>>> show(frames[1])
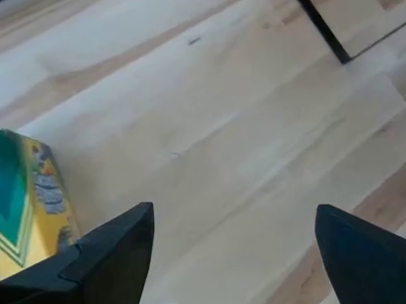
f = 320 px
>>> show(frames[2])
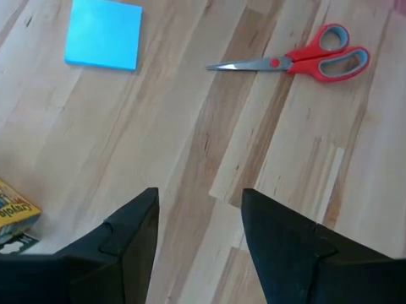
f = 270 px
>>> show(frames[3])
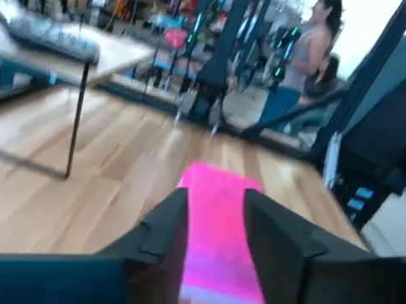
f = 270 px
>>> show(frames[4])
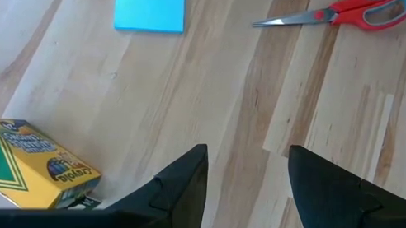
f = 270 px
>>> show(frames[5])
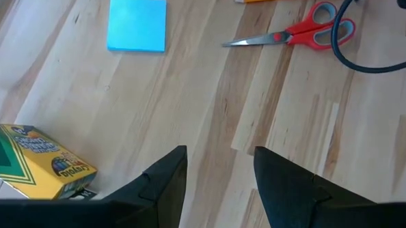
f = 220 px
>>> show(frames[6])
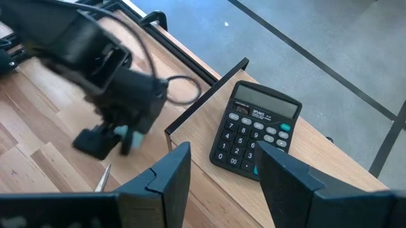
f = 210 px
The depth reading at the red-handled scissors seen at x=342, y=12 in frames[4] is 0.309 metres.
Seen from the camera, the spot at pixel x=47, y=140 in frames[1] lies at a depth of 0.259 metres.
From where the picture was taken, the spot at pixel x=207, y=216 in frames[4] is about 0.282 metres away.
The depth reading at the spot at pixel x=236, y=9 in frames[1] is 0.310 metres.
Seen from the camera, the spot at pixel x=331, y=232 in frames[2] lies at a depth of 0.073 metres.
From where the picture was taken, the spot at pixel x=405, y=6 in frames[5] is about 0.289 metres away.
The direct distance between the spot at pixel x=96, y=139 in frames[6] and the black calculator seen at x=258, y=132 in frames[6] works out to 0.276 metres.
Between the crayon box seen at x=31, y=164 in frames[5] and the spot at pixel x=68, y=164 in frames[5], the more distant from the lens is the spot at pixel x=68, y=164 in frames[5].
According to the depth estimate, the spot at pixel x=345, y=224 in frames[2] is 0.329 metres from the camera.
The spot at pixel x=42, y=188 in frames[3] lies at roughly 0.363 metres from the camera.
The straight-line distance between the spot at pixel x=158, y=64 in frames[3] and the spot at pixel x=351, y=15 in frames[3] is 1.600 metres.
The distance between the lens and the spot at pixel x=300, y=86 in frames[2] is 0.345 metres.
